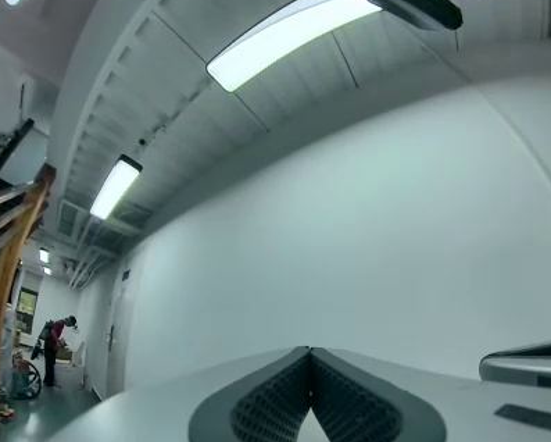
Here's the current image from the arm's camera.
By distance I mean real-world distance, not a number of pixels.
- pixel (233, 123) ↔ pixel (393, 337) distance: 1771 mm.
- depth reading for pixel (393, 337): 536 mm.
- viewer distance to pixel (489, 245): 467 mm.
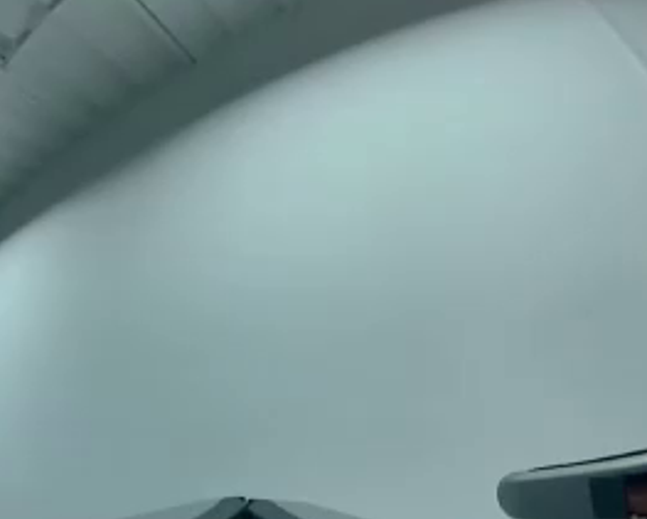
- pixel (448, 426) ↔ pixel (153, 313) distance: 832 mm.
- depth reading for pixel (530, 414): 588 mm.
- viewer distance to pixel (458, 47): 1000 mm.
